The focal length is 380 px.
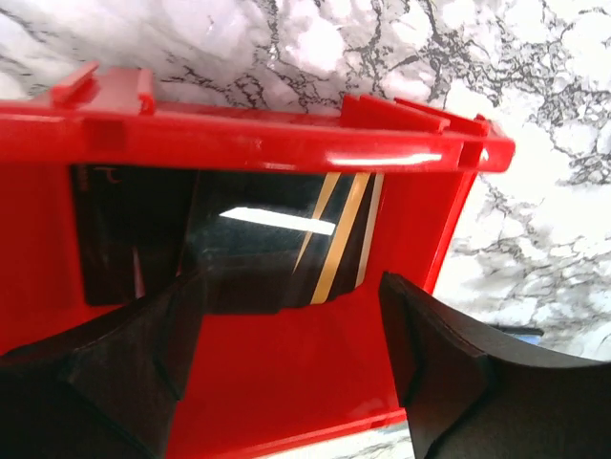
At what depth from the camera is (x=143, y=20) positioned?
0.416 feet

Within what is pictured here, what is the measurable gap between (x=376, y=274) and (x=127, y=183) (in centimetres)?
12.5

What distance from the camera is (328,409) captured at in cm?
14.5

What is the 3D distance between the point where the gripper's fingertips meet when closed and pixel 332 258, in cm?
4.6

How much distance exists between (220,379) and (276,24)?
0.137 metres

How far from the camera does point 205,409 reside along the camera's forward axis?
130 mm

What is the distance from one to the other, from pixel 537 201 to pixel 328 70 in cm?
17.4

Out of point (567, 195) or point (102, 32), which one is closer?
point (102, 32)

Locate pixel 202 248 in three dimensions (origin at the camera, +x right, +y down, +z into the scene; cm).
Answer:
(-4.7, 0.6, 16.6)

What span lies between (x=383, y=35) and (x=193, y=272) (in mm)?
125

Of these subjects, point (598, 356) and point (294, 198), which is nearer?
point (294, 198)

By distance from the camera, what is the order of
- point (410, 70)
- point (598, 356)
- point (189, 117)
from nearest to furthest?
point (189, 117), point (410, 70), point (598, 356)

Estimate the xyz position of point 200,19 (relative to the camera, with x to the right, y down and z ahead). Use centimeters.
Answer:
(-3.8, -7.6, 13.2)

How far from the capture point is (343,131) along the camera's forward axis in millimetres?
91

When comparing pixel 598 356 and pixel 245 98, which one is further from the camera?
pixel 598 356

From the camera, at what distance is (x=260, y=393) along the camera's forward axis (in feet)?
0.468

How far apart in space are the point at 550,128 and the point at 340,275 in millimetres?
152

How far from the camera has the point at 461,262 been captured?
0.246 meters

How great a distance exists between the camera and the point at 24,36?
0.118m

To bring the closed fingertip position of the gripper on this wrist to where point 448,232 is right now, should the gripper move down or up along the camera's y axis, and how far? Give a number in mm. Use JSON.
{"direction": "up", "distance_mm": 19}

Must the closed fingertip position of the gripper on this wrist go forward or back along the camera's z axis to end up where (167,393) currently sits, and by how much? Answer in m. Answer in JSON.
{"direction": "back", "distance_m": 0.039}

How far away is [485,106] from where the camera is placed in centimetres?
19.3

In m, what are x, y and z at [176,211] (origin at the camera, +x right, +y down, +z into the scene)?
(-0.055, -0.009, 0.155)

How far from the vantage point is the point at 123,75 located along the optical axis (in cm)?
11.9

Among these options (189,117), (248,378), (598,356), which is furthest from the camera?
(598,356)

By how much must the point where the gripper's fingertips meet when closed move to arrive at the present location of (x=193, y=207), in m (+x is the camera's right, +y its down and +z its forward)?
(-0.041, -0.030, 0.006)

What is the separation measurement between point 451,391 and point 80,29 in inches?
6.00
